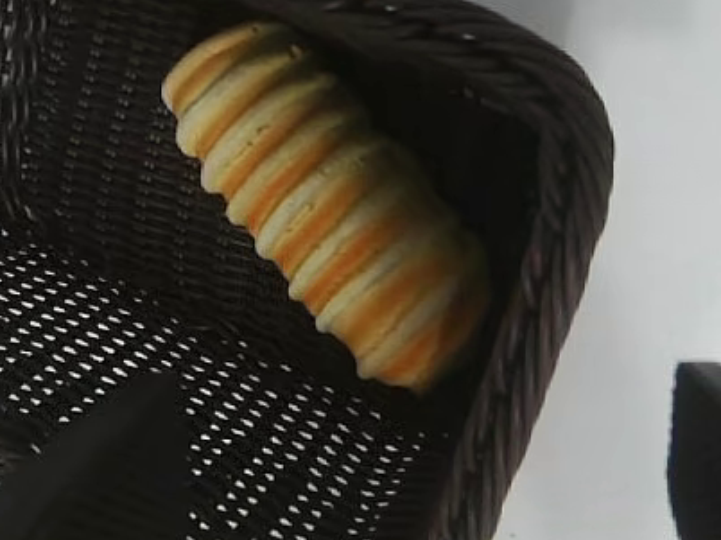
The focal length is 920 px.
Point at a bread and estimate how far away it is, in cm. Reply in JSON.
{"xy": [336, 201], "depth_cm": 29.6}
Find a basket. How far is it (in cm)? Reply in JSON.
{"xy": [33, 250], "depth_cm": 38.3}
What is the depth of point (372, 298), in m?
0.293
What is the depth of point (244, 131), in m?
0.301
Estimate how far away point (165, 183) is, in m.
0.363
